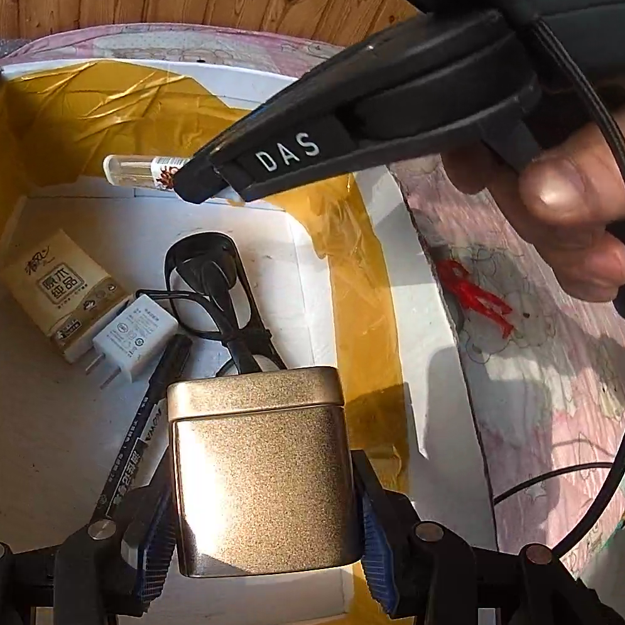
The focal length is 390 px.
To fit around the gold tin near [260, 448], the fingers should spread 4 centimetres.
